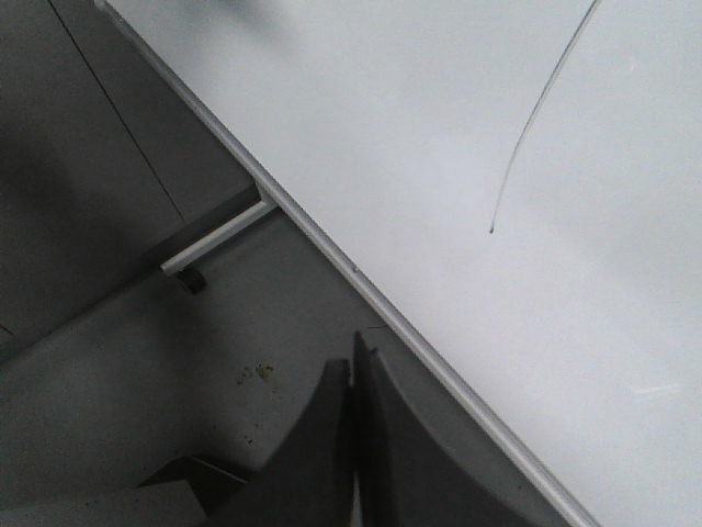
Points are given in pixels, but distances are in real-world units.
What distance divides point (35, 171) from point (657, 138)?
91.6 centimetres

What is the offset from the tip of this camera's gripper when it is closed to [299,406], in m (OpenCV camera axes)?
(-0.099, 0.284, 0.982)

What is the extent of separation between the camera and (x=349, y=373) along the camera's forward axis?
10.5 centimetres

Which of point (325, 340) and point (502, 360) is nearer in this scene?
point (502, 360)

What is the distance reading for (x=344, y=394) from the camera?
0.095 m

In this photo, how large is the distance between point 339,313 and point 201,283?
1.112 feet

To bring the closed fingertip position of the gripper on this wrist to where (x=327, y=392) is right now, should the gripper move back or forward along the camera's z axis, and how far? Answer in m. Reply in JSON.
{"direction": "back", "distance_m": 0.021}

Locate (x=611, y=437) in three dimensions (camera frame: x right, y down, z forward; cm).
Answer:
(16.0, 11.3, 33.0)

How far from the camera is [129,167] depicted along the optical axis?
1005 mm

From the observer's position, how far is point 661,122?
271 mm

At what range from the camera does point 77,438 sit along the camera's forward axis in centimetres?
110.0

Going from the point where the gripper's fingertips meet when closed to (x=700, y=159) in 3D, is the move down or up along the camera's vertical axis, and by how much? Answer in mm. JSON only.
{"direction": "up", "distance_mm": 76}

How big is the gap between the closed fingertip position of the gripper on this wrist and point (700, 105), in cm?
23.8

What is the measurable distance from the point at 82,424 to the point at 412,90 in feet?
3.451

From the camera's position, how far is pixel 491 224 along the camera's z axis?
0.359m

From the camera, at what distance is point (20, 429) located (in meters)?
1.122

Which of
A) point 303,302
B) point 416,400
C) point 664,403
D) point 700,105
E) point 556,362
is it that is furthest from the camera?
point 303,302

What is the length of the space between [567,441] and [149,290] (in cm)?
111.5

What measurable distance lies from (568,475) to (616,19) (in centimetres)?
27.7

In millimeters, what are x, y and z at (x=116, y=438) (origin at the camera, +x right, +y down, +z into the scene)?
(-463, 377, 1094)

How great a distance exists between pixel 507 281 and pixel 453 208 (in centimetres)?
6.3

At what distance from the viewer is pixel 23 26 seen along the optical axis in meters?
0.734

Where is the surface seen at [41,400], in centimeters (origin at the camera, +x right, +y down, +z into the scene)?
(-65.0, 31.7, 115.7)

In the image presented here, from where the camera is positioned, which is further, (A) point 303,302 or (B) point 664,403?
(A) point 303,302

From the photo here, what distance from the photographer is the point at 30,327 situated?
46.16 inches

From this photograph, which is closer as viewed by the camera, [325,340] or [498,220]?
[498,220]

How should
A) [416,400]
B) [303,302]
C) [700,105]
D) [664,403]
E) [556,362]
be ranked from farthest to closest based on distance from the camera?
1. [303,302]
2. [416,400]
3. [556,362]
4. [664,403]
5. [700,105]
